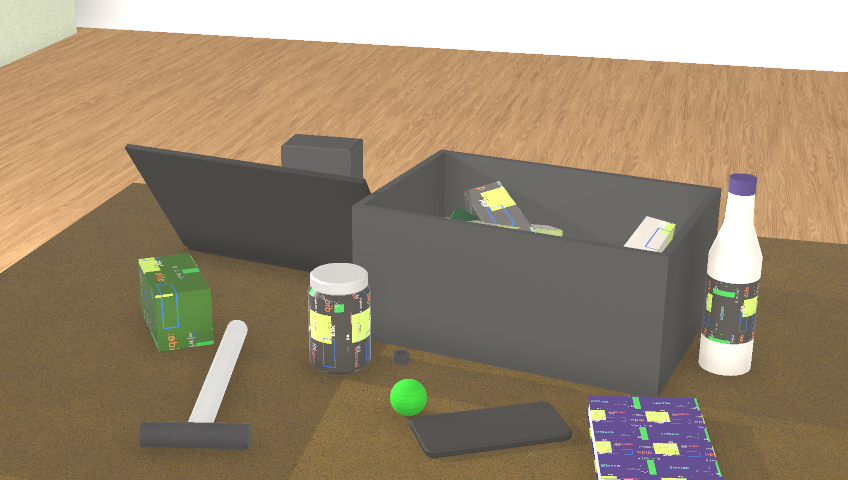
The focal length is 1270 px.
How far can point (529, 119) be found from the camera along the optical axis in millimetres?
4951

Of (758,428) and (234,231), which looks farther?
(234,231)

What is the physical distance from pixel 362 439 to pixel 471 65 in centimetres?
461.5

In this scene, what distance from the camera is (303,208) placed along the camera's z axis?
64.13 inches

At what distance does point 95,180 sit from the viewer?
4.191 metres

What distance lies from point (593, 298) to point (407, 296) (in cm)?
23.1

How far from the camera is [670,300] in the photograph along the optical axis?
4.586ft

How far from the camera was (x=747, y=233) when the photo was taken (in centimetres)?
142.2

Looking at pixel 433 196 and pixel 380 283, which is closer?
pixel 380 283

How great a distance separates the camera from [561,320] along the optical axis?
4.700 feet

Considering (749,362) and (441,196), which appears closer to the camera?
(749,362)

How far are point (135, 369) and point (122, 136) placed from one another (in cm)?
334.2

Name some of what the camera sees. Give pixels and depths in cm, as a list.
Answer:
- phone [489,429]: 133.1 cm
- box [175,302]: 150.1 cm

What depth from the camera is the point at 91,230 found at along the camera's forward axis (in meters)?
1.904

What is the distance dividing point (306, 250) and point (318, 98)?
357.6 cm

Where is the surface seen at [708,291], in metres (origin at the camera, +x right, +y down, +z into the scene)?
(0.326, 0.059, 1.457)

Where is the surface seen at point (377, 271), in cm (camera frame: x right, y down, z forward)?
(-5.5, 3.8, 151.5)

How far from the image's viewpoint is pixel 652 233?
1524 mm
